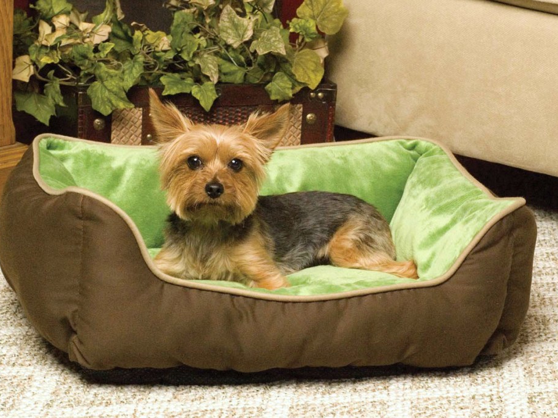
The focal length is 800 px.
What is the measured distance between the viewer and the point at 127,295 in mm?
1648

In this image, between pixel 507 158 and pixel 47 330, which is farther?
pixel 507 158

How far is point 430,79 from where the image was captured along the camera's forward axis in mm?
2937

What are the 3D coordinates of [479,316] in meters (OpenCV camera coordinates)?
(0.44, 0.24, 1.76)

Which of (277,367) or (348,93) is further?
(348,93)

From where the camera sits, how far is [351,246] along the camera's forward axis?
2.27 m

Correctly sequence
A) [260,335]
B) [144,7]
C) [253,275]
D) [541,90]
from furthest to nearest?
[144,7] > [541,90] > [253,275] > [260,335]

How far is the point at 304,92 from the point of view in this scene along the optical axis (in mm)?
3011

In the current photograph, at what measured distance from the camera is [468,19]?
2.79 meters

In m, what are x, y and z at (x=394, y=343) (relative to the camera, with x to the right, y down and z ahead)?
(0.25, 0.29, 1.73)

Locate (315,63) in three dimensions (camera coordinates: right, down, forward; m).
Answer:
(0.13, -0.54, 2.96)

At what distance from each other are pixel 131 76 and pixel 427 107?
1.10 metres

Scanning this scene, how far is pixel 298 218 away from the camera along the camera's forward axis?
7.61 feet

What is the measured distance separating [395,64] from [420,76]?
0.11 meters

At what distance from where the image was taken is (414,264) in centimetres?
220

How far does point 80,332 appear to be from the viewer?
166 cm

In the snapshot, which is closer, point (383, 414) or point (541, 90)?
point (383, 414)

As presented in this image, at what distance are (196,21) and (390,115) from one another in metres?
0.82

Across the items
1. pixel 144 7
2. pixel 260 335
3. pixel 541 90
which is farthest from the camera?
pixel 144 7

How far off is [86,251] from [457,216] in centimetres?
92

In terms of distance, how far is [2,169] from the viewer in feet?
8.86

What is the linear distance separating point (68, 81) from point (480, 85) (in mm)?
1483

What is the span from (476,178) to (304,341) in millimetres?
1967
